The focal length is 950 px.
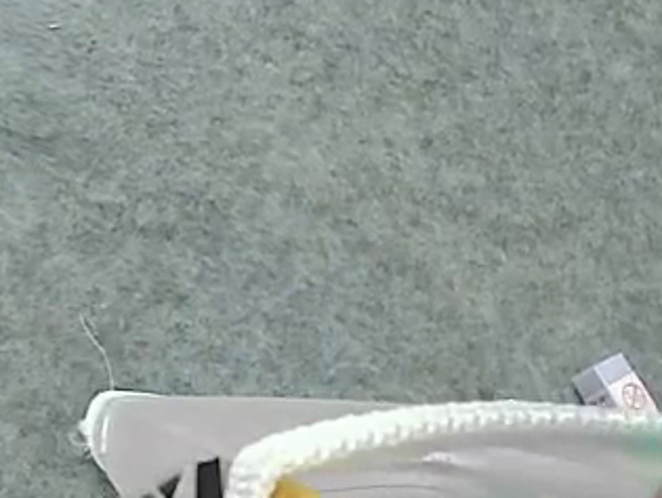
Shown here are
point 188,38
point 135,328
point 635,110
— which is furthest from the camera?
point 635,110

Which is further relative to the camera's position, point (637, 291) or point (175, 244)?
point (637, 291)

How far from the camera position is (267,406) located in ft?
1.04

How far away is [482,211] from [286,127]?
8.2 cm

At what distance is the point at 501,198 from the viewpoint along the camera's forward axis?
1.242 feet

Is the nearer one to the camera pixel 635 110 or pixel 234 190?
pixel 234 190

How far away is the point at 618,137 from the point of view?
1.336ft

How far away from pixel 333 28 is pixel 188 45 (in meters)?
0.06

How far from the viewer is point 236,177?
0.35m

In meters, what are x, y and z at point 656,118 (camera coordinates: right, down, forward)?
(0.136, -0.054, 0.417)

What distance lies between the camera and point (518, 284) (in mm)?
366

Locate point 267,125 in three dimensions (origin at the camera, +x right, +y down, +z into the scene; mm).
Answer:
(-24, -46, 359)

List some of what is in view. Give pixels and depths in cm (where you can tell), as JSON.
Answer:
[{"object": "grey bench", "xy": [34, 95], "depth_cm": 33.4}, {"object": "white mesh pouch", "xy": [452, 421]}]

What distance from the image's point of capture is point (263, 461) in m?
0.13

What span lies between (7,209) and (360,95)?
14.1 cm

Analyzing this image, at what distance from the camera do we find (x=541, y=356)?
358 mm

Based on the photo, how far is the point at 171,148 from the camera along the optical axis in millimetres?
343
